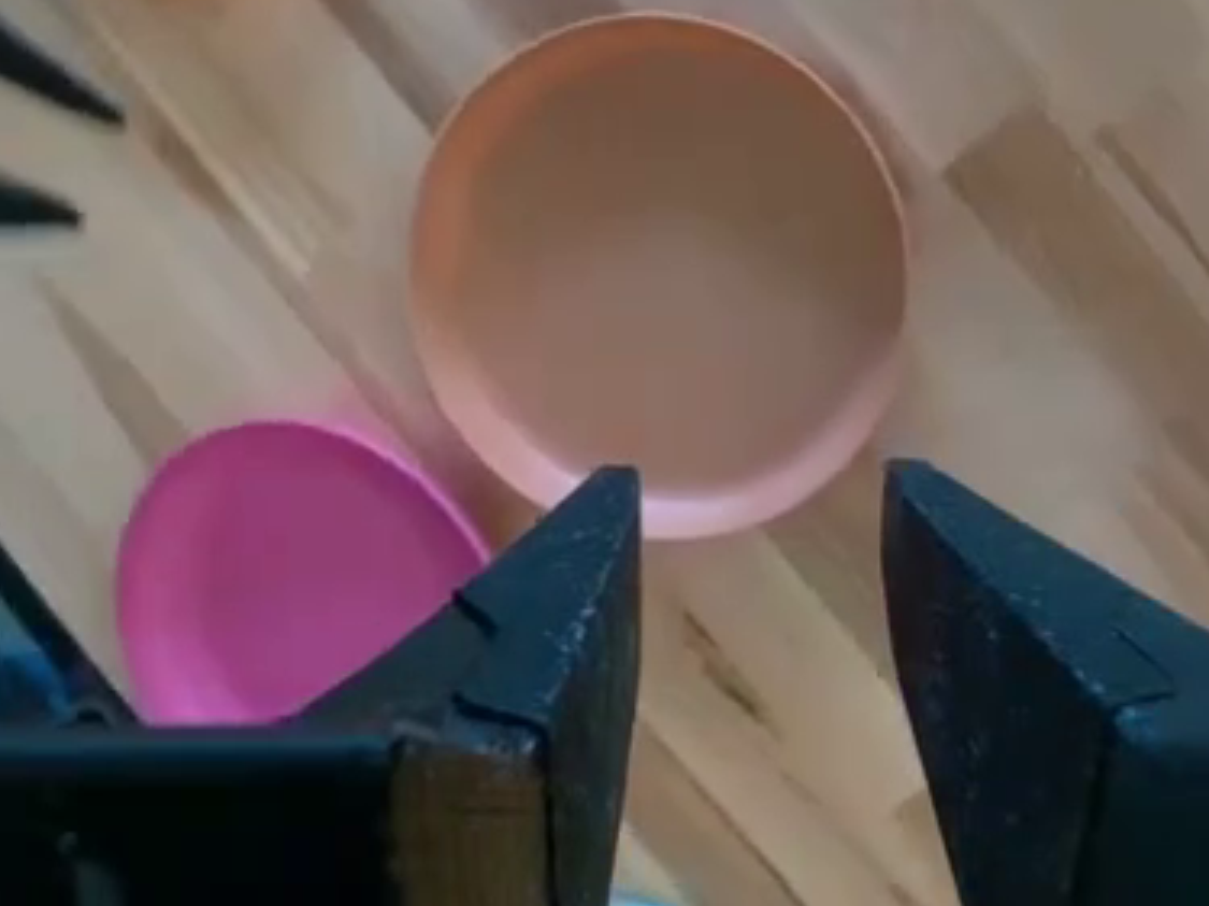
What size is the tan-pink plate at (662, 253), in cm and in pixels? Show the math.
Physical size ~ 18.7 cm
Opposite edges: (659, 17), (659, 536)
Size in pixels = 536 - 17 = 519 px
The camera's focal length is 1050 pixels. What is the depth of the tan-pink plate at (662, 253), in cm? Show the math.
Distance = focal length * physical size / size in pixels = 1050 * 18.7 / 519 = 37.8 cm
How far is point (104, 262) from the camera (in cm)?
46.0
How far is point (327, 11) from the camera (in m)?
0.406
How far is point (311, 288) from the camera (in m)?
0.431
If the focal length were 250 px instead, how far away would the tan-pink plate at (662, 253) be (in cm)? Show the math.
Distance = focal length * physical size / size in pixels = 250 * 18.7 / 519 = 9.0 cm
